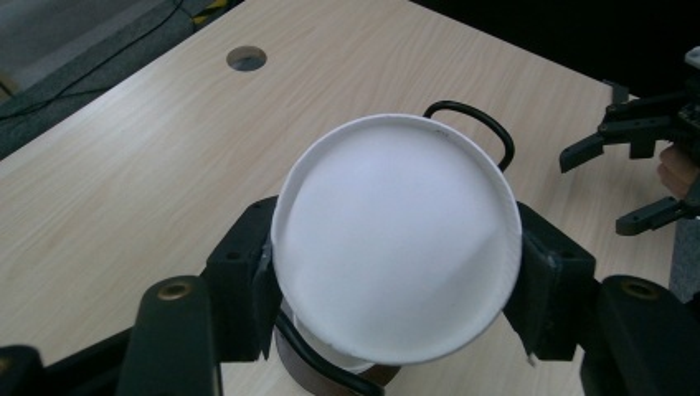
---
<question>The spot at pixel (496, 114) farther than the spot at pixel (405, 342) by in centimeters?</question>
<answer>35.3 centimetres</answer>
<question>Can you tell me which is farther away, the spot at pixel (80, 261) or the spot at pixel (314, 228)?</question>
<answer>the spot at pixel (80, 261)</answer>
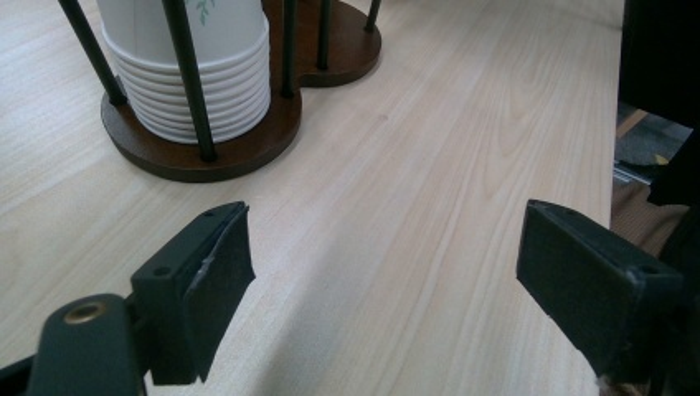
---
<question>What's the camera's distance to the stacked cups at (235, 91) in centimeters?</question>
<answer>16.9 centimetres</answer>
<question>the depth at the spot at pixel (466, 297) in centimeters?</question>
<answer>16.9 centimetres</answer>
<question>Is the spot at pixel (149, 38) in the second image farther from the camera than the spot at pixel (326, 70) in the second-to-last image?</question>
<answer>no</answer>
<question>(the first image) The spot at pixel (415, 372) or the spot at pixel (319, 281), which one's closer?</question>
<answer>the spot at pixel (319, 281)</answer>
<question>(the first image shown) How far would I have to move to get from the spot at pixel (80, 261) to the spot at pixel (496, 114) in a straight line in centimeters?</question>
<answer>45.2 centimetres</answer>
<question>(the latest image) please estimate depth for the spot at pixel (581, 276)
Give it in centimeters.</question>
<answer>7.0 centimetres</answer>
